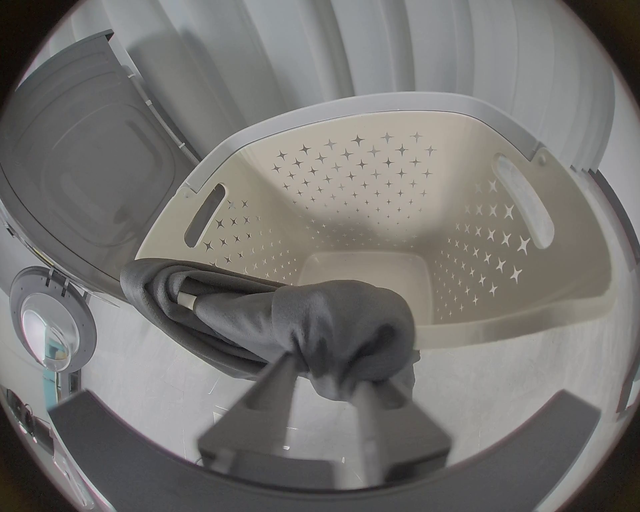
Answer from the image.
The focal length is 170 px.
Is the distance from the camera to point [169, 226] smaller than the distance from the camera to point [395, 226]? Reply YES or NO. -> YES.
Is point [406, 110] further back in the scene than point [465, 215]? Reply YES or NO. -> NO.
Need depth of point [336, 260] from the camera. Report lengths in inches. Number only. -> 18.3
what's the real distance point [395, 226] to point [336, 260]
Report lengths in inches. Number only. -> 7.1
